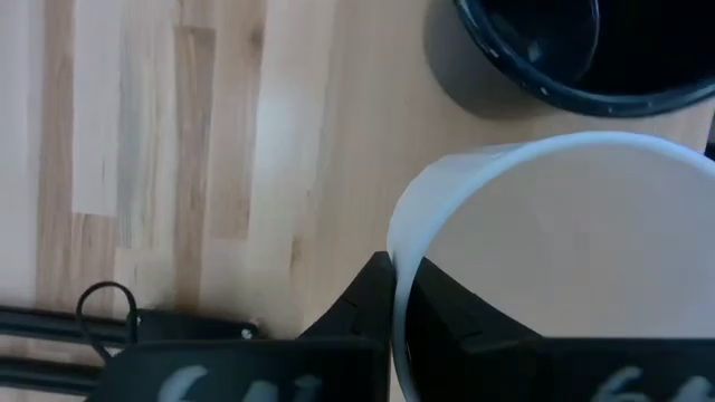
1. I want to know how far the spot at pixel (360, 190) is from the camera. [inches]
I'd say 7.6 inches.
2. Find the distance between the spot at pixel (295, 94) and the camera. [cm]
Approximately 33.2 centimeters.
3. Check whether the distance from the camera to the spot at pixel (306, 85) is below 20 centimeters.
nope
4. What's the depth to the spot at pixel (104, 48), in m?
It's roughly 0.331 meters from the lens.
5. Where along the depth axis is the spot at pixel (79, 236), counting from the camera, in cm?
Roughly 35.5 centimeters.
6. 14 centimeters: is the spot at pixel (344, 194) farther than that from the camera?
yep
